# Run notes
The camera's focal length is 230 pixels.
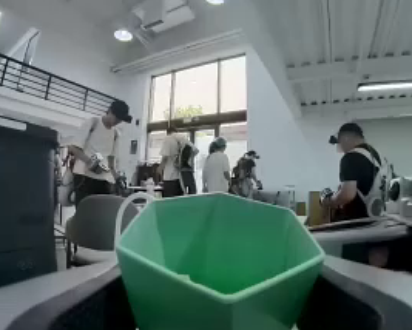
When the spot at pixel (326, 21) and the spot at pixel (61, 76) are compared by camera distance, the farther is the spot at pixel (61, 76).
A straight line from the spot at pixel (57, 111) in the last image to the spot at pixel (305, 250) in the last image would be 22.9 feet long.
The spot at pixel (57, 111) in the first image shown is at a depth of 18.4 feet.
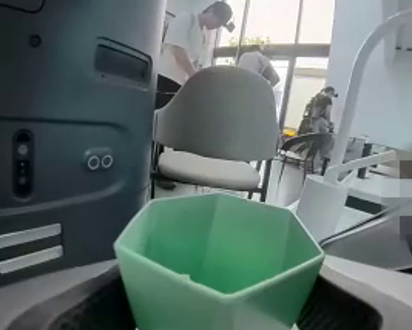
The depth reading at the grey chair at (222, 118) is 2.1 feet.
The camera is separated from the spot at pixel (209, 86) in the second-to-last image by 19.9 feet.
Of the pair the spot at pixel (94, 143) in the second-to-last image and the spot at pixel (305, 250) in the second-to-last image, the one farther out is the spot at pixel (94, 143) in the second-to-last image.
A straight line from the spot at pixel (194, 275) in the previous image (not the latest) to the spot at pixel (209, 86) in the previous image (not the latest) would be 20.7 feet long.
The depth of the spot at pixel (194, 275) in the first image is 0.4 feet.
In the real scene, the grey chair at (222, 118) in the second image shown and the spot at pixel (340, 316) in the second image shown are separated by 2.0 feet, point to point.
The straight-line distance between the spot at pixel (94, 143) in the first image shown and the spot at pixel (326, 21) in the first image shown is 9.1 feet.
